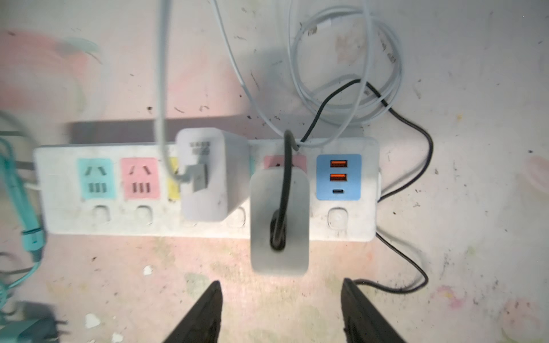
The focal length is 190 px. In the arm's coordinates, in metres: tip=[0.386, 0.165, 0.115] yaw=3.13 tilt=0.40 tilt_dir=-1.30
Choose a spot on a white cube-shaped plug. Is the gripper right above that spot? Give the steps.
White cube-shaped plug: at (212, 150)
Going straight down, the gripper lands at: (280, 275)
Offset right in the image ≈ -0.039 m
Offset up in the image ≈ 0.063 m
Image right, in the arm's axes = (cos(yaw), sin(yaw)) = (cos(3.13), sin(3.13)) = (-1.000, 0.012)
Image up, in the arm's axes = (-sin(yaw), cos(yaw)) = (-0.012, -1.000)
Move = offset right · image right + offset up · image up = -0.039 · (-1.000, 0.012) + 0.063 · (-0.012, -1.000) = (0.038, -0.063) m
New position = tip + move = (0.386, 0.165) + (0.038, -0.063) = (0.424, 0.102) m
Distance to move = √(0.038² + (-0.063)²) = 0.074 m
Lined up (within 0.02 m)? 0.074 ≥ 0.02, so no
